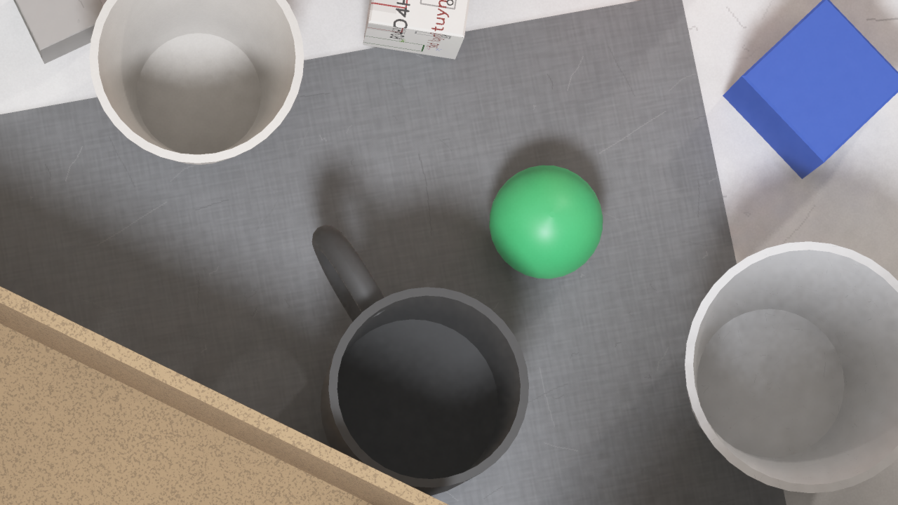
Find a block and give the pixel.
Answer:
(814,88)

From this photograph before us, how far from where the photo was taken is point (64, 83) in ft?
3.716

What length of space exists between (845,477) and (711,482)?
86 mm

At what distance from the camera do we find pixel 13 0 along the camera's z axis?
1133 mm

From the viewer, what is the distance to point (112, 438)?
1.114m

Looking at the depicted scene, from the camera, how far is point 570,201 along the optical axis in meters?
1.099

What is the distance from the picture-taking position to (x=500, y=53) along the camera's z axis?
45.11 inches

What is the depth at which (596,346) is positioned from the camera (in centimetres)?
113.5

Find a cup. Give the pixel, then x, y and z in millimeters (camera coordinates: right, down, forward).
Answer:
(799, 367), at (134, 44, 1136)

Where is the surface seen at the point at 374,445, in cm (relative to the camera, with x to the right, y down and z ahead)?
(-2.8, 7.3, 112.0)

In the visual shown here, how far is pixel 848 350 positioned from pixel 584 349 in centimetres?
10.0

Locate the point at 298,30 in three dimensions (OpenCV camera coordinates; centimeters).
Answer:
(-5.4, -7.9, 106.0)

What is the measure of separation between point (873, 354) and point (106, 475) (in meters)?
0.290

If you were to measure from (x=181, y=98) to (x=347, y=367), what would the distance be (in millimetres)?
121

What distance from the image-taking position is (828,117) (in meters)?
1.107

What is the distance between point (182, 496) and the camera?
1.113 m
